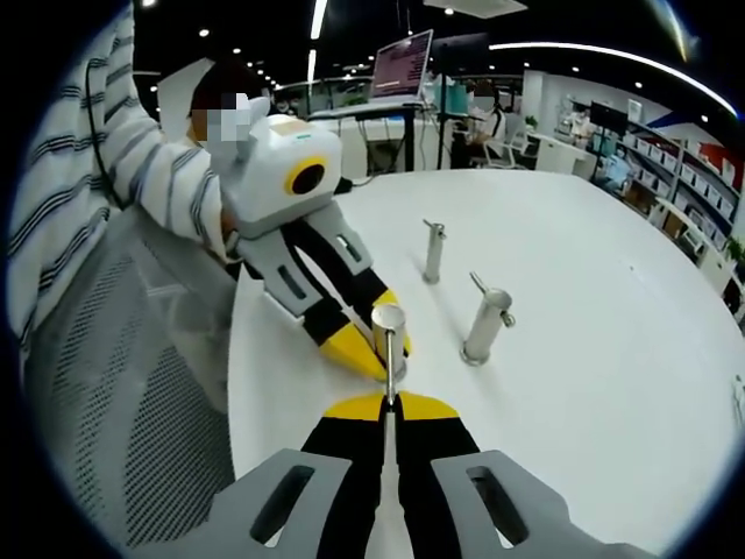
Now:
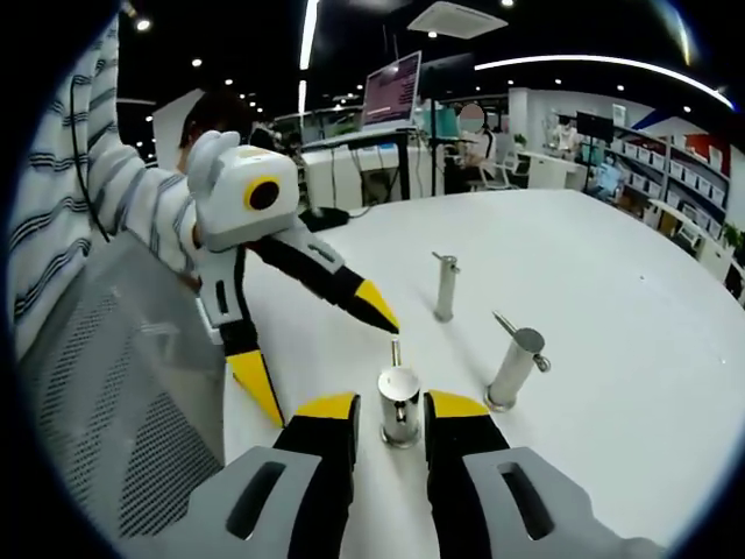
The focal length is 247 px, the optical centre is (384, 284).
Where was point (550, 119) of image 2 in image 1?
[564, 105]
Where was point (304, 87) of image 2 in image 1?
[314, 56]
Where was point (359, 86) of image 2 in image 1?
[370, 57]
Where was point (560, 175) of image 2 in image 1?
[569, 161]
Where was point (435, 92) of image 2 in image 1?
[447, 68]
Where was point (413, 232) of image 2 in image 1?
[412, 202]
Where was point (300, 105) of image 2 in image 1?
[310, 73]
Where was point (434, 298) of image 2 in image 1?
[424, 262]
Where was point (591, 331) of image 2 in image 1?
[571, 308]
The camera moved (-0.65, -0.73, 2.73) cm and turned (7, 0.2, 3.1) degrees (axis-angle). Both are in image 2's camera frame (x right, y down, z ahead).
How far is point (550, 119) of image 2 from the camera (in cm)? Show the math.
Same point in image 1: (564, 105)
Lens distortion: too large to triangulate
Depth by eye ≈ 341.2 cm
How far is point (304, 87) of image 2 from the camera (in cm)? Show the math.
Same point in image 1: (314, 56)
Lens distortion: too large to triangulate
Depth by eye ≈ 369.4 cm
